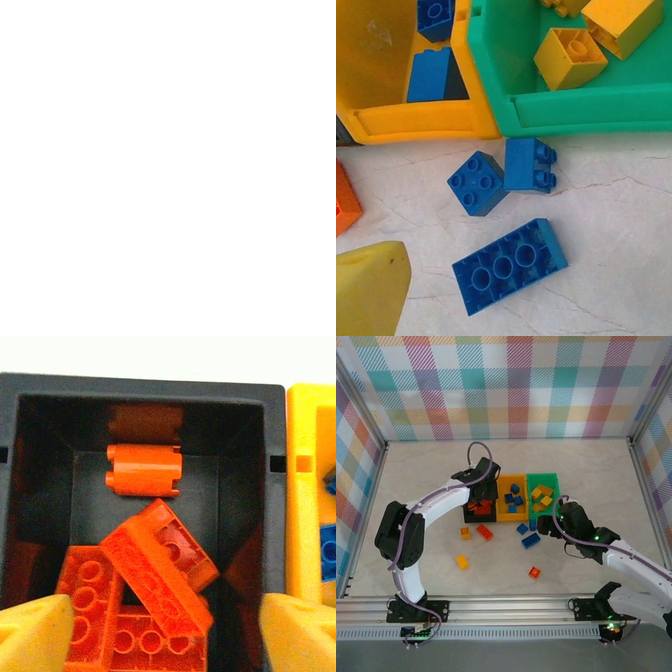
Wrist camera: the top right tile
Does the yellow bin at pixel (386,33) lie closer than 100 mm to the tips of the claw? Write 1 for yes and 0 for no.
0

